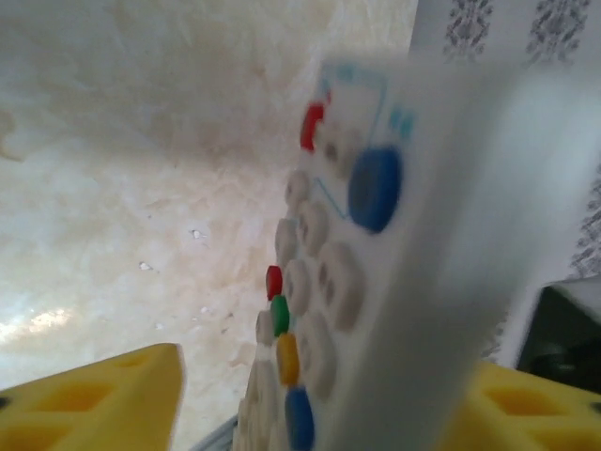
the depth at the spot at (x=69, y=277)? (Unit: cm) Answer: 22.2 centimeters.
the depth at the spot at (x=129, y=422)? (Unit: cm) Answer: 6.6 centimeters.
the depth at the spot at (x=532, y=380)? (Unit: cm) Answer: 7.2 centimeters.
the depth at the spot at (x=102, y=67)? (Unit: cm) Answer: 21.2 centimeters.
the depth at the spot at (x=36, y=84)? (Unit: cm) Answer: 18.6 centimeters.
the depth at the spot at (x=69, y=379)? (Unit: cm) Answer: 7.1 centimeters.
